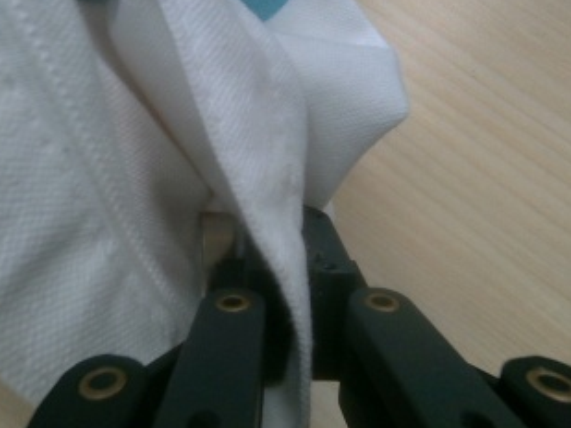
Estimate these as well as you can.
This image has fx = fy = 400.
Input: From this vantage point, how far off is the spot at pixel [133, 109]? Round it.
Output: 12 cm
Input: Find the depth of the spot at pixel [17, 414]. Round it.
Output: 8 cm
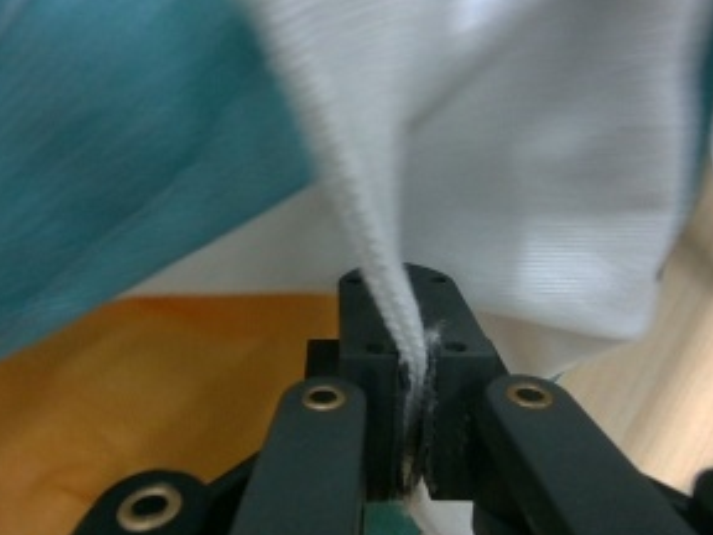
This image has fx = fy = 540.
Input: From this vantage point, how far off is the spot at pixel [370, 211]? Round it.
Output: 9 cm
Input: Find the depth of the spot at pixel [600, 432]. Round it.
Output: 7 cm
